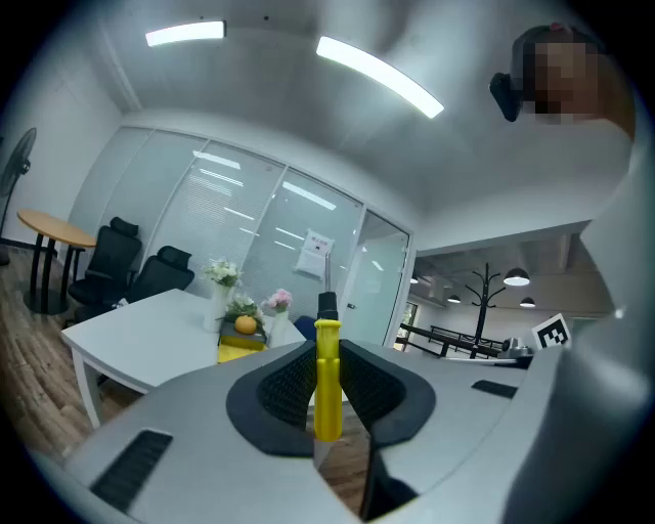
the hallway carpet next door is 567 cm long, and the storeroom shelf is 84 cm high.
Prompt: Which is the more faraway one, pixel (358, 276) or pixel (418, 223)? Answer in JSON.
Response: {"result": "pixel (418, 223)"}

Prompt: If I'm looking through this camera, how far away is the yellow-handled screwdriver at pixel (329, 381) (meters)? No need to be exact. Answer in JSON.
Response: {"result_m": 0.1}

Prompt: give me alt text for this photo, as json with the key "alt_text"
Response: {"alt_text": "fisheye view of a gripper holding a yellow-handled tool in an office with a white table, flowers and frosted glass panels"}

Prompt: Let me know the depth of pixel (377, 169). (Unit: meters) No need to be exact. Answer in JSON.
Response: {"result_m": 2.2}

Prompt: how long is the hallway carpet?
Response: the hallway carpet is 567 cm long.

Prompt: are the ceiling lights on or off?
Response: the ceiling lights are on.

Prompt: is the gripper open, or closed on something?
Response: closed on a yellow handle

Prompt: What is the distance between pixel (358, 276) and the yellow-handled screwdriver at pixel (329, 381), measured point to point (meters)? No need to be exact. Answer in JSON.
Response: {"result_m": 2.0}

